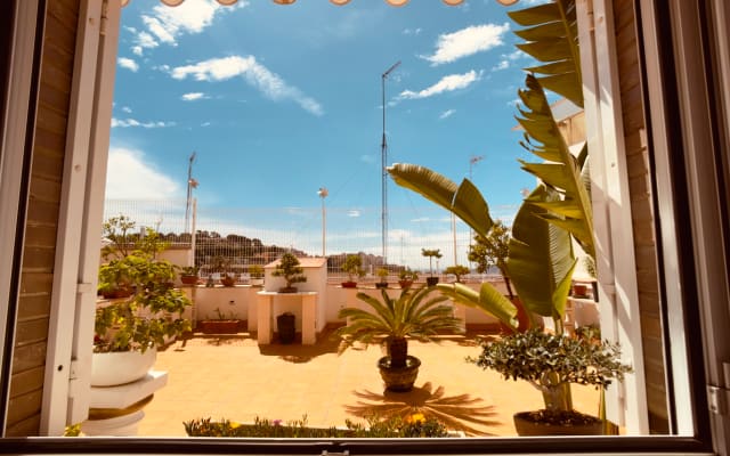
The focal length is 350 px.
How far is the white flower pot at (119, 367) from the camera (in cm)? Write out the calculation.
Edge pixels: (91, 366), (155, 361)
Real span ≈ 32.0 cm
Span in pixels = √((155 - 91)² + (366 - 361)²) = 64 px
Distance = focal length × real span / span in pixels = 350 × 32.0 / 64 = 175.0 cm
